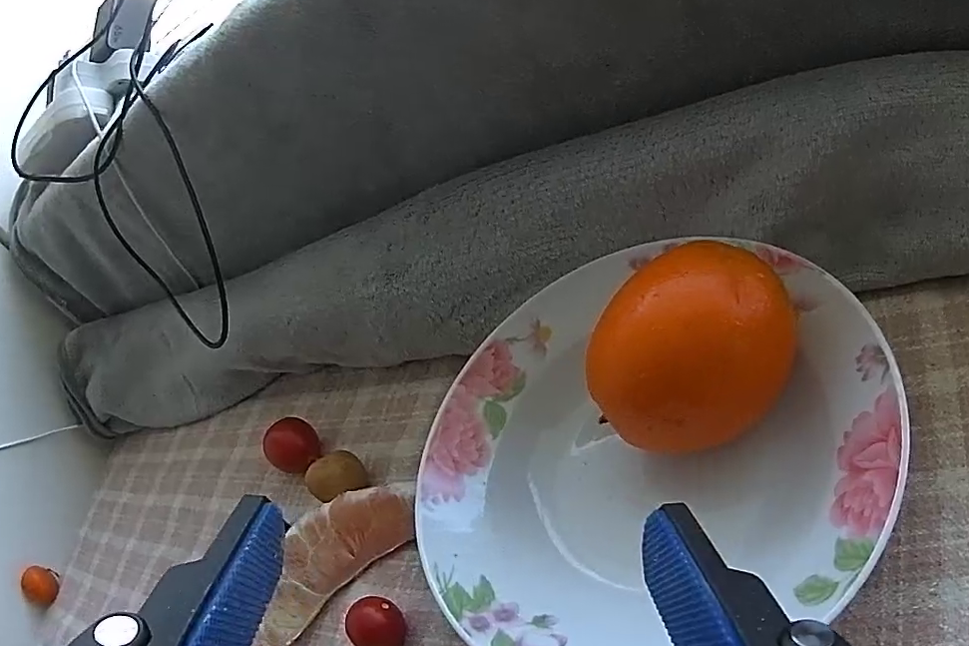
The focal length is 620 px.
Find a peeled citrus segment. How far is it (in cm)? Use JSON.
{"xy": [340, 537], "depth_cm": 26.7}
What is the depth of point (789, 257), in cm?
20.1
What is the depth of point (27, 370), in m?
0.47
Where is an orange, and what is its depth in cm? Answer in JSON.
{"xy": [695, 343], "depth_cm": 17.5}
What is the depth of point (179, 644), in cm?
7.0
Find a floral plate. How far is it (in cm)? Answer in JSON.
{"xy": [534, 501], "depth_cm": 23.1}
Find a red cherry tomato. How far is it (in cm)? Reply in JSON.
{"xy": [373, 623], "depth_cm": 22.6}
